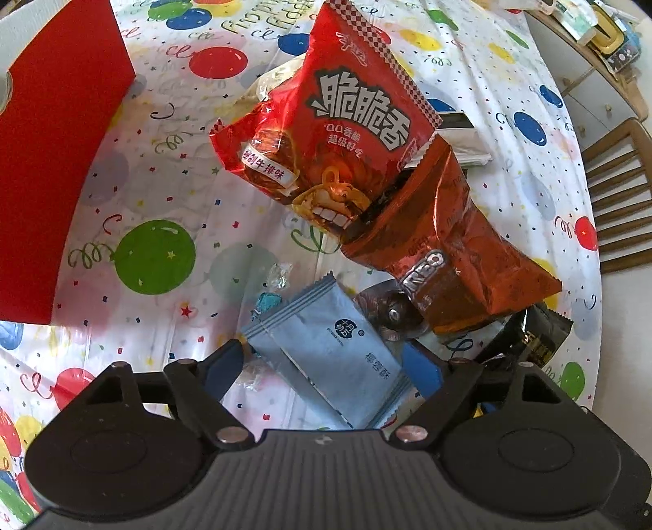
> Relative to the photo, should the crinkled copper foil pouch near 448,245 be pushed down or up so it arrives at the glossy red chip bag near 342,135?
Up.
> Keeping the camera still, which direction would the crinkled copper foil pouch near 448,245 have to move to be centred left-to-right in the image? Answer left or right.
Left.
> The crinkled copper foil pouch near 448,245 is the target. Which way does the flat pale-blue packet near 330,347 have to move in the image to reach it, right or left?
Right.
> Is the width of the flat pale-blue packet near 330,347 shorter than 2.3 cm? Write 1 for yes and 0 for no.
0
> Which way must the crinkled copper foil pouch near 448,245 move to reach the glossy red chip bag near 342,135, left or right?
Left.
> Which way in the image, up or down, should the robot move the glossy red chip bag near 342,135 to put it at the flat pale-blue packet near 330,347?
Down.
